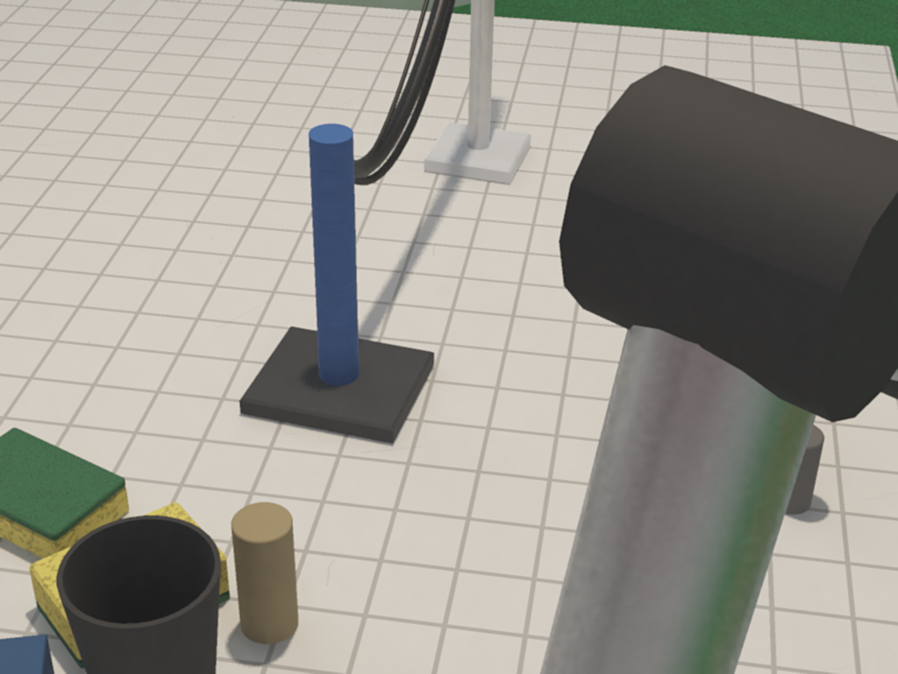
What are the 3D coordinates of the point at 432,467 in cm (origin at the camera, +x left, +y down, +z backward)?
(1.1, 8.7, -97.3)

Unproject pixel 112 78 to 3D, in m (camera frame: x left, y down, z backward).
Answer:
(0.342, -0.263, -1.475)

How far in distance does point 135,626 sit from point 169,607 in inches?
3.56

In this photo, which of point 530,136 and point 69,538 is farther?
point 530,136

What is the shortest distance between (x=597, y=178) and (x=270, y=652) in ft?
1.605

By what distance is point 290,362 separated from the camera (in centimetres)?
104.5

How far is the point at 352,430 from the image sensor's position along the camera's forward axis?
3.263ft

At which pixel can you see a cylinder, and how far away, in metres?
(265,572), 0.806 metres

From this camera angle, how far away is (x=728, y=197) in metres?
0.405

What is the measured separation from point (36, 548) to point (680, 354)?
0.576 meters

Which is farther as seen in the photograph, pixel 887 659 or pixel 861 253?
pixel 887 659

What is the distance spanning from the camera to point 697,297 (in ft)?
1.352

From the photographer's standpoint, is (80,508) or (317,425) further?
(317,425)

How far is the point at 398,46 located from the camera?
155.4 cm

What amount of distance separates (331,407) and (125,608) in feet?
0.854

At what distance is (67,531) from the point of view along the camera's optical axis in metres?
0.882

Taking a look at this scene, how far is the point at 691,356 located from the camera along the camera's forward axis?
427mm

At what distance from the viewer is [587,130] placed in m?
1.394
